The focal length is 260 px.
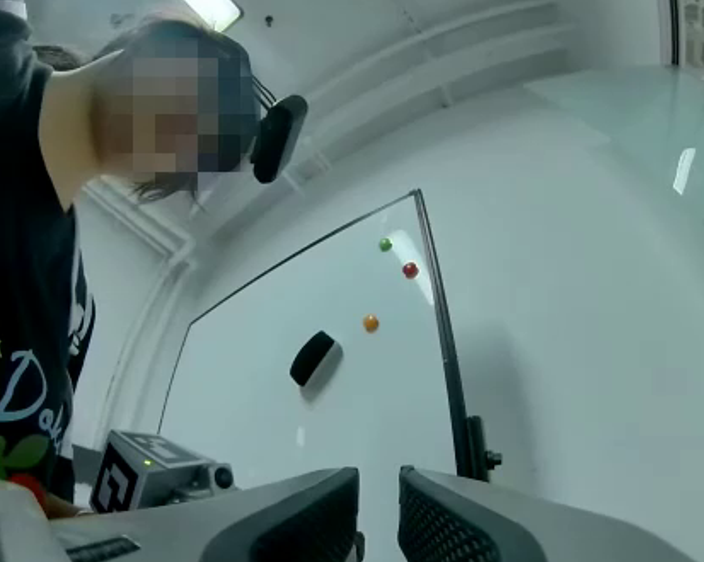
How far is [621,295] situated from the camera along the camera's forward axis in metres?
0.490

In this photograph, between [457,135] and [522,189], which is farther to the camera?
[457,135]

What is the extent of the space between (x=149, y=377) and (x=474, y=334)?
2251 millimetres

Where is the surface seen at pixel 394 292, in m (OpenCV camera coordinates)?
(0.079, 0.019, 0.479)

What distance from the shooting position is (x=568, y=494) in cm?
31.6

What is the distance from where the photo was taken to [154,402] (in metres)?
1.579

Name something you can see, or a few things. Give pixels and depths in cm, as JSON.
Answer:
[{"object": "whiteboard", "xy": [294, 452], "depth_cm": 39.4}]

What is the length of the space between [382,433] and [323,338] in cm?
20.6

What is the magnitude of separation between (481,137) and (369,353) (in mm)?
1440

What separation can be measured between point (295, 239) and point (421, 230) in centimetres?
129.3

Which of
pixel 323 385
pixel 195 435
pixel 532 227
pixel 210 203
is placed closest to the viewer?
pixel 323 385

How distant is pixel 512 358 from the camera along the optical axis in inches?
22.95

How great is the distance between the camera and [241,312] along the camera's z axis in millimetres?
834

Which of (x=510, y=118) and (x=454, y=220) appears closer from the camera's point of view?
(x=454, y=220)

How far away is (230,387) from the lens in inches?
24.55

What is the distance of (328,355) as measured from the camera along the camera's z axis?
48.2 cm

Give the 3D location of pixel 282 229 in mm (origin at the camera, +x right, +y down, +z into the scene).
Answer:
(-525, -398, 1977)

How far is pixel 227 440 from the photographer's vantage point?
516 millimetres
